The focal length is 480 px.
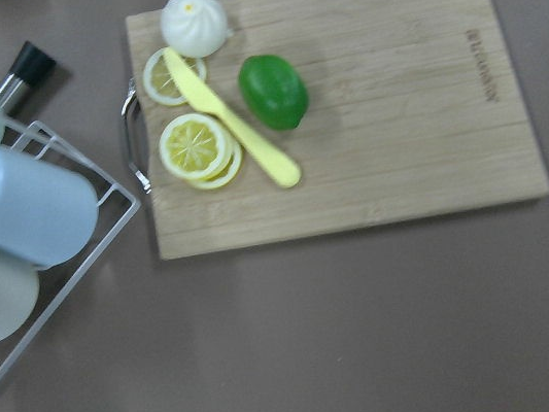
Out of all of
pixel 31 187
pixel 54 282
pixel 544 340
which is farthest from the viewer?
pixel 54 282

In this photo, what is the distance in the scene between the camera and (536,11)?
1.430 ft

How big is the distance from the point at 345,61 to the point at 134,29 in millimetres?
205

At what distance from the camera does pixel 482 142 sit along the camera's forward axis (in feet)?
1.328

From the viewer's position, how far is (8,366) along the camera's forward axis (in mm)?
425

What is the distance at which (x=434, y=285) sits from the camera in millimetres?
404

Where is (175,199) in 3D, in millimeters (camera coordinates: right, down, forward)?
(-88, -6, 421)

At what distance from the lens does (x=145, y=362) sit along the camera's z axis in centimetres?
41.6

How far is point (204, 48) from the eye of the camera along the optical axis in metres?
0.422

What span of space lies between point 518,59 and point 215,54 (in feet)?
0.890

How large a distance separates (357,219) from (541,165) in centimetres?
15.5

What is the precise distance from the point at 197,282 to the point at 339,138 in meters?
0.178

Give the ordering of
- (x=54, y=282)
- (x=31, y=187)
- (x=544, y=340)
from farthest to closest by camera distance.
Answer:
(x=54, y=282)
(x=544, y=340)
(x=31, y=187)

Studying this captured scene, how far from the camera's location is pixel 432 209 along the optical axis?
401 millimetres

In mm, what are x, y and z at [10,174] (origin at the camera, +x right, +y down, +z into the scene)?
(-163, -19, 291)

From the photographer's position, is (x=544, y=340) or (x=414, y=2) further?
(x=414, y=2)

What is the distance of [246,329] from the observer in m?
0.412

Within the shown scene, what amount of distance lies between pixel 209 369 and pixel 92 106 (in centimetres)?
27.1

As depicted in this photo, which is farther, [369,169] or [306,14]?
[306,14]

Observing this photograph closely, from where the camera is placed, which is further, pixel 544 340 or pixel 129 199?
pixel 129 199

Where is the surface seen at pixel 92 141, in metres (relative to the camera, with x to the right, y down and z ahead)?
(-0.175, -0.062, 0.453)

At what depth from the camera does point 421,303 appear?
40.3cm

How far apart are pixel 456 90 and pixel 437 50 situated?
0.040 metres
